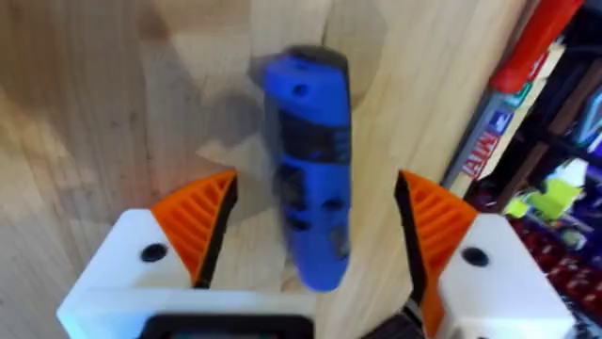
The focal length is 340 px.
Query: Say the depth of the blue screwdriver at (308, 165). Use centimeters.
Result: Estimated at 18.7 cm.
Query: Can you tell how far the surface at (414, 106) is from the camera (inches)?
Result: It's about 11.0 in away.
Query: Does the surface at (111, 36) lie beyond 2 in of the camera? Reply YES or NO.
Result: YES
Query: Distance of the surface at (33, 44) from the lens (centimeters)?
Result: Looks like 11.4 cm.
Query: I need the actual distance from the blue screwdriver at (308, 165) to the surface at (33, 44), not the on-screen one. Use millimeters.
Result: Just about 124 mm.
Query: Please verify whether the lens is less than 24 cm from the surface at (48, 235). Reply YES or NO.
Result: YES
